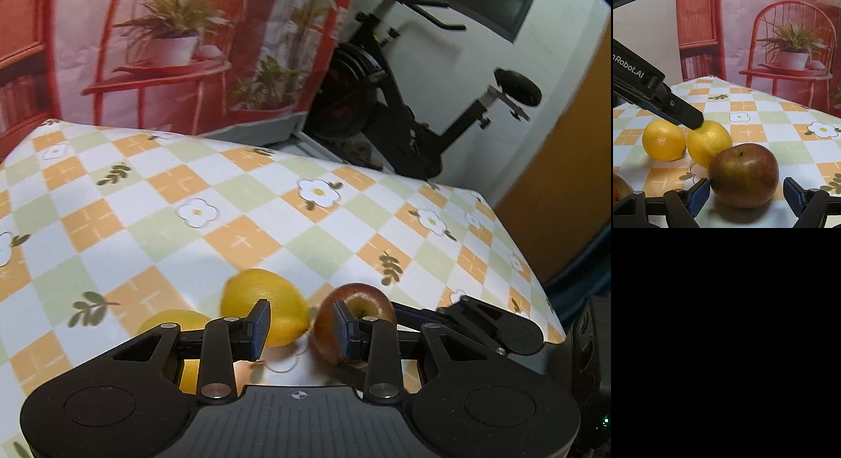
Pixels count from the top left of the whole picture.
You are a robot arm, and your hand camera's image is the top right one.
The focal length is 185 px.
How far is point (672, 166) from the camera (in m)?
0.228
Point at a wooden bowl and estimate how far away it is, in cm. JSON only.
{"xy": [614, 176], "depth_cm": 16.8}
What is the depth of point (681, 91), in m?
0.484
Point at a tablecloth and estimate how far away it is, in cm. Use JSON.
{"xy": [829, 152], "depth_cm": 25.0}
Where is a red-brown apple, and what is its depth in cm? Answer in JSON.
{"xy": [743, 172], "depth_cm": 14.5}
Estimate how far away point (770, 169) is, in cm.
15.3
